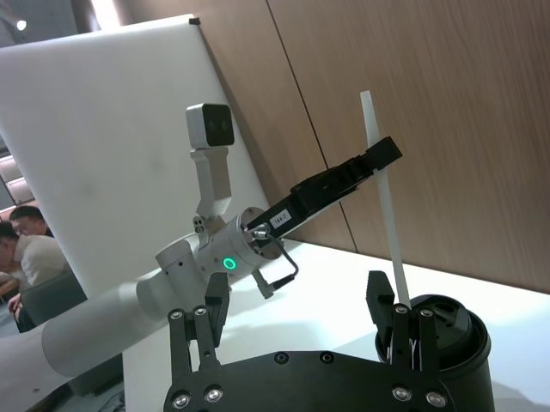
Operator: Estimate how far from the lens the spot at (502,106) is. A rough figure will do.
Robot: 36 cm
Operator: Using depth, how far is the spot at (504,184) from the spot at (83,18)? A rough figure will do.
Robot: 354 cm
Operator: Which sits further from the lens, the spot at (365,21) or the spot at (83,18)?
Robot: The spot at (83,18)
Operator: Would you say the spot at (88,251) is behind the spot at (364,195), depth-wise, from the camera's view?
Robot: Yes
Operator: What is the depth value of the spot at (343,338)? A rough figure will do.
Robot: 48 cm
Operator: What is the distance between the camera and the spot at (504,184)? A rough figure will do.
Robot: 39 cm
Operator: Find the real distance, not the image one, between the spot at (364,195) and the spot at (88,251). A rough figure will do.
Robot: 62 cm
